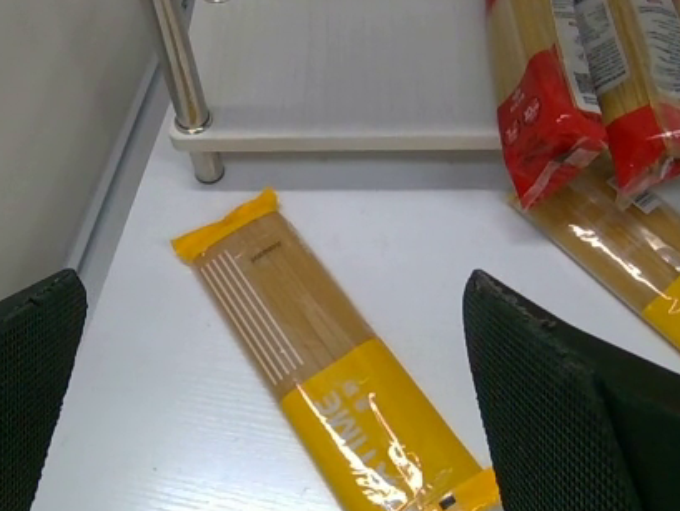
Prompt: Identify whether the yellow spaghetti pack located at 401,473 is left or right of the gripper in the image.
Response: right

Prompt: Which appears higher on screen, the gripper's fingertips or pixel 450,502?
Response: the gripper's fingertips

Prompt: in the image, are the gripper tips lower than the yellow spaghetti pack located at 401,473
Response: no

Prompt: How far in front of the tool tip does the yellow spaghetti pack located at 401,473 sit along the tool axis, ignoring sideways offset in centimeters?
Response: approx. 4.3 cm

